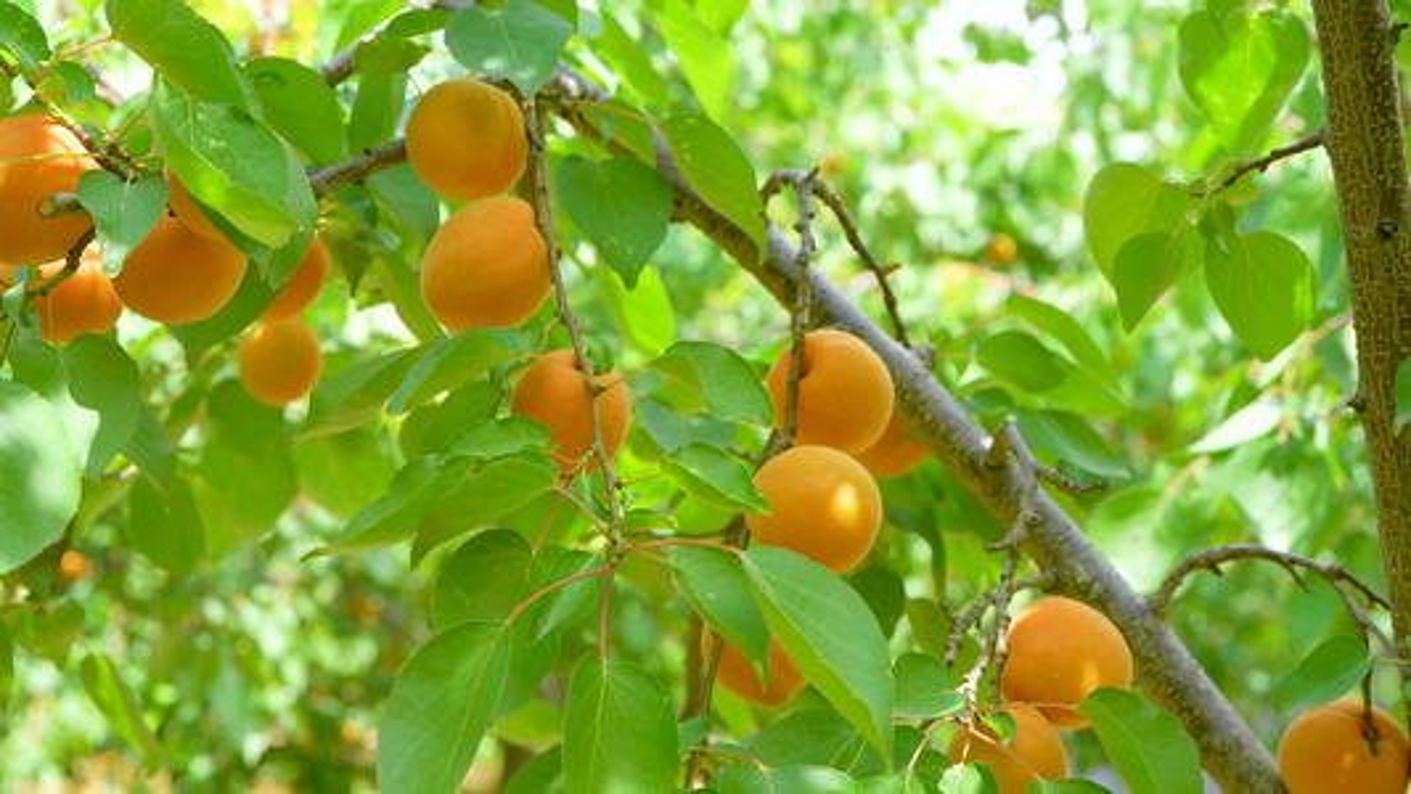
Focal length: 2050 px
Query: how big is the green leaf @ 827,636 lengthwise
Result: Approx. 7 centimeters
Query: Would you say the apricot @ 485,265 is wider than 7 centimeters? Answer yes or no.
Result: No
